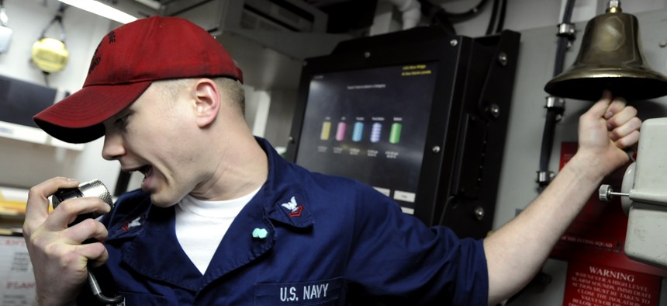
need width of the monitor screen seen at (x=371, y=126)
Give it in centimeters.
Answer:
Approximately 28.2 cm.
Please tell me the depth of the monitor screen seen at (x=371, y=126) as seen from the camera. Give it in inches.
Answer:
Approximately 47.7 in.
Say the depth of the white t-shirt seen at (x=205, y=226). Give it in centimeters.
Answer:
Approximately 93.9 cm.
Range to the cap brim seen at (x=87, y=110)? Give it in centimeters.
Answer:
Approximately 86.0 cm.
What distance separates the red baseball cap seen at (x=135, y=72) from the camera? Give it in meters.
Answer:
Approximately 0.873 m.
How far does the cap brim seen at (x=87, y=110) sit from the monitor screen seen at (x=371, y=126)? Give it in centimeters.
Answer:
Approximately 53.0 cm.
